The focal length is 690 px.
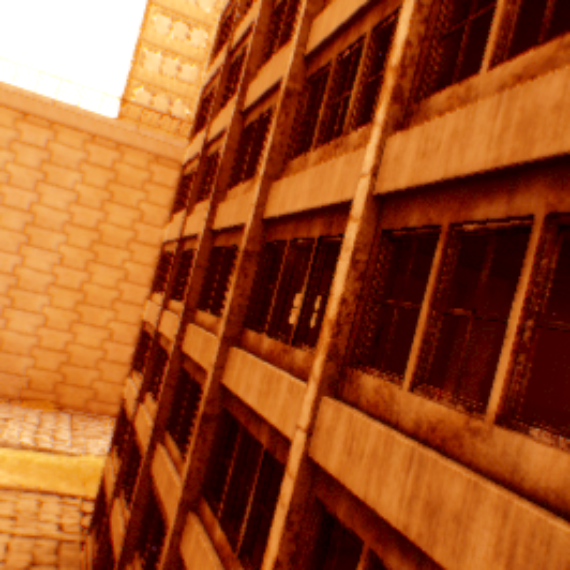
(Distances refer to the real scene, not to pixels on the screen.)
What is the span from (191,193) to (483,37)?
522 inches

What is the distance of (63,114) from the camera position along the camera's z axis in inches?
1763

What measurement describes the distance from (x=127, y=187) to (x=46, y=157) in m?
5.03

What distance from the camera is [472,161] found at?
575 cm

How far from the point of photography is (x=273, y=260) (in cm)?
1261

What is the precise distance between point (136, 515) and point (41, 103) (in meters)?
33.9

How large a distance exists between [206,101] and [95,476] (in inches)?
743

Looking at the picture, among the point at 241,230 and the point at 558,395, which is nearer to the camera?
the point at 241,230

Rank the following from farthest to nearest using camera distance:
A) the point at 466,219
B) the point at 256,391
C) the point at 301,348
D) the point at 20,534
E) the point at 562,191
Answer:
1. the point at 20,534
2. the point at 256,391
3. the point at 301,348
4. the point at 466,219
5. the point at 562,191

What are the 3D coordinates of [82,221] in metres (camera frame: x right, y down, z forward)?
(-12.53, -3.88, 45.43)

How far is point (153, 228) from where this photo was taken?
153ft

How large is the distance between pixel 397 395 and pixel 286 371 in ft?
11.1

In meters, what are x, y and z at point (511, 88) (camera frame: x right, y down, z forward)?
(1.94, -1.65, 5.71)

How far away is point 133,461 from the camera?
2168 cm

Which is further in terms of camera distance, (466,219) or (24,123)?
(24,123)

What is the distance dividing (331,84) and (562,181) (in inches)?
271

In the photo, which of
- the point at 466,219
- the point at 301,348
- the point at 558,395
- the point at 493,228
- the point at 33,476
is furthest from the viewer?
the point at 33,476

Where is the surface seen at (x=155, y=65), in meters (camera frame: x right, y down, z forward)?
(-9.69, -16.94, 55.62)

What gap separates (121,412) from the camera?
26.7 meters

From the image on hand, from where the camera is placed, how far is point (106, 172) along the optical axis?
150ft

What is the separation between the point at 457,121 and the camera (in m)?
6.20

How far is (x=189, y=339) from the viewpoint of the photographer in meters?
16.4

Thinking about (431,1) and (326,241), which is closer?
(431,1)
